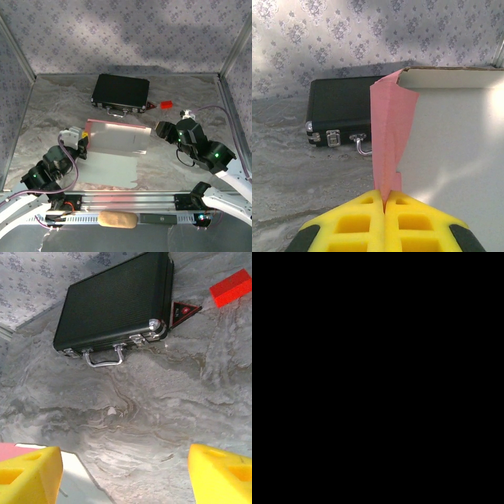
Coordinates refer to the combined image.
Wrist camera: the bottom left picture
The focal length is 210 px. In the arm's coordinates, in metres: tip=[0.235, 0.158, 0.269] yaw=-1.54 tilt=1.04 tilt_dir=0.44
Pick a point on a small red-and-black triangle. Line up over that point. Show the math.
Small red-and-black triangle: pixel (184, 311)
Where the gripper would land: (229, 471)
Gap right in the picture ≈ -0.013 m
Gap up in the picture ≈ 0.289 m
Picture right, in the arm's axes = (cos(yaw), sin(yaw)) = (cos(-1.54), sin(-1.54)) = (0.031, -1.000)
Picture up, in the arm's axes = (-sin(yaw), cos(yaw)) = (1.000, 0.031)
Move = gap right * picture right + gap up * picture up = -0.013 * (0.031, -1.000) + 0.289 * (1.000, 0.031) = (0.289, 0.022) m
Target = tip + move = (0.235, 0.158) + (0.289, 0.022) = (0.524, 0.180) m
Distance to move = sqrt(0.289^2 + 0.022^2) = 0.290 m
Lined up before moving (within 0.02 m)? 0.290 >= 0.02, so no
